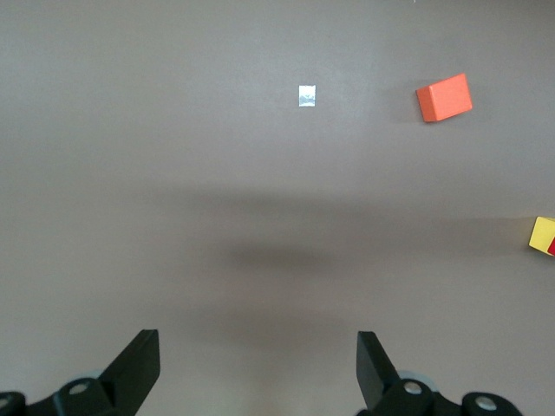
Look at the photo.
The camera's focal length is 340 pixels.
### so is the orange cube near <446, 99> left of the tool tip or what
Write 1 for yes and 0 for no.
0

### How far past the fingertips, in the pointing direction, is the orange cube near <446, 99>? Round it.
0.30 m or so.

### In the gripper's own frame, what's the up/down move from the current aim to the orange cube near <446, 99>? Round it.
Moving 0.19 m up aligns it.

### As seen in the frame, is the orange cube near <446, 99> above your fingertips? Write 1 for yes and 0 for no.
1.

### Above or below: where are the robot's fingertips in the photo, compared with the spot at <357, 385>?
The robot's fingertips appear above the spot at <357, 385> in the photo.

